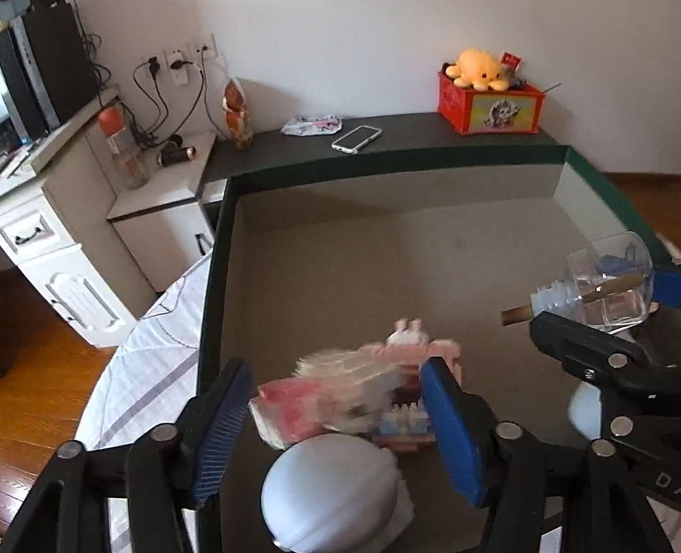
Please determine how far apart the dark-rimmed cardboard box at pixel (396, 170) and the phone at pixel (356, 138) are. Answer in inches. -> 32.3 in
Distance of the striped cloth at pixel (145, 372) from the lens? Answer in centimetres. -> 18.6 cm
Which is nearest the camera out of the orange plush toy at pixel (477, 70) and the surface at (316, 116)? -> the orange plush toy at pixel (477, 70)
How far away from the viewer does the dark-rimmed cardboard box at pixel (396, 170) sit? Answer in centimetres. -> 23.4 cm
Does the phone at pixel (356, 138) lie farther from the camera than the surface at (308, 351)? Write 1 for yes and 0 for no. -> 1
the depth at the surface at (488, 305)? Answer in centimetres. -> 20.0 cm
